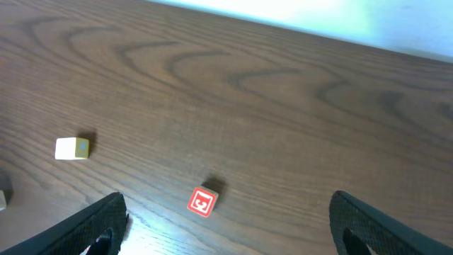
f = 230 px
tool tip to the white block at pixel <72, 147>, distance please
Use cm.
About 32 centimetres
find the forward offset of the red block at pixel <202, 202> from the fingertips along the approach axis
Use cm.
About 16 centimetres
Should the hand be moved left or right to match up with the red block at pixel <202, 202>?
Left
